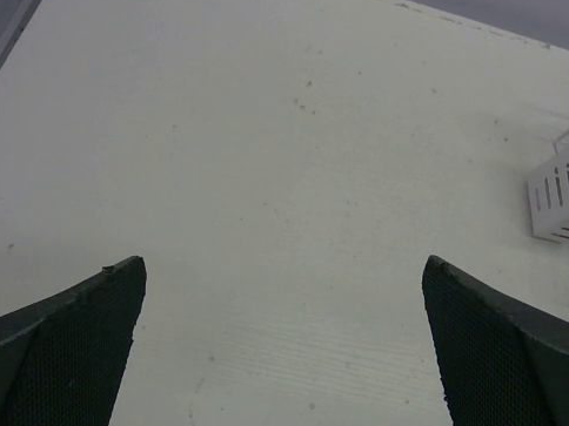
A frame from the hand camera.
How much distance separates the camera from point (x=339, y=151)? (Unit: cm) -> 49.9 cm
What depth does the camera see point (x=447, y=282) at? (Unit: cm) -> 12.0 cm
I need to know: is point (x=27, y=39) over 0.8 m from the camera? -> nope
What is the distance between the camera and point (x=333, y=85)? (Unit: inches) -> 21.3 in
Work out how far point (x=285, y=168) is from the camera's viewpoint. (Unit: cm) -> 47.6 cm
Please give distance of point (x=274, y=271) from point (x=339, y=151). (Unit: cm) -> 15.8 cm
